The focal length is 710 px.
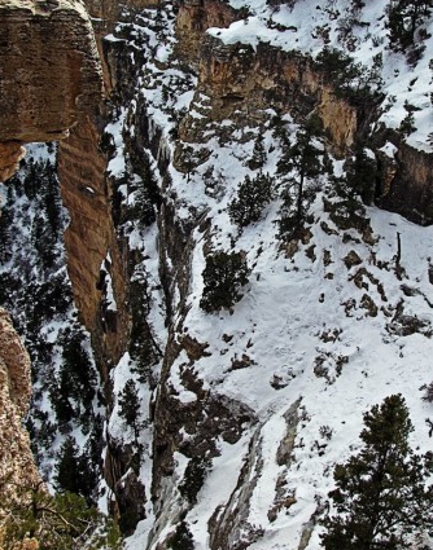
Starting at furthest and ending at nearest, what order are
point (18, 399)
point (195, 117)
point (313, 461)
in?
point (195, 117) > point (313, 461) > point (18, 399)

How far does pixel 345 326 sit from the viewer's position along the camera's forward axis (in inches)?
1132

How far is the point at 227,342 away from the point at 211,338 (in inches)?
27.9

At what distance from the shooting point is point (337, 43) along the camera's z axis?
39153 millimetres

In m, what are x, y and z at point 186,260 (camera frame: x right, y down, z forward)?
(-1.54, -0.73, 36.18)

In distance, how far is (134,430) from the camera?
33.3m

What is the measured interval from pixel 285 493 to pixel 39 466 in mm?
25902

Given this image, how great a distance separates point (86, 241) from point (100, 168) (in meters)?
5.72

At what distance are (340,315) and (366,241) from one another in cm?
377

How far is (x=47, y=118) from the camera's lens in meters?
11.0

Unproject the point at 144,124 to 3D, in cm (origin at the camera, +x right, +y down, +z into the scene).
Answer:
(-506, -1060, 5003)

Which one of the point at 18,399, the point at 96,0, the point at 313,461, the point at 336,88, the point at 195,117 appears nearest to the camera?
the point at 18,399

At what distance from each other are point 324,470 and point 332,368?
5.92 metres

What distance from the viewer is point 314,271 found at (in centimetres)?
3093

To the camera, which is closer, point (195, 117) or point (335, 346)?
point (335, 346)

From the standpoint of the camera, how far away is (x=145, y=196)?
45678 millimetres

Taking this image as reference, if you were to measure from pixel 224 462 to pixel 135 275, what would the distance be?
17.2 metres

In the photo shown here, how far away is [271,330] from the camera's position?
29776 millimetres

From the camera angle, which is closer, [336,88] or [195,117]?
[336,88]

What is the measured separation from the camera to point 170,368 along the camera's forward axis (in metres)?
30.8

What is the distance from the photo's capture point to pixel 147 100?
50.8 m

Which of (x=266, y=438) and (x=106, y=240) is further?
(x=106, y=240)

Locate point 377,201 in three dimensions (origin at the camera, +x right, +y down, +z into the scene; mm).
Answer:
(7293, -3340, 31621)
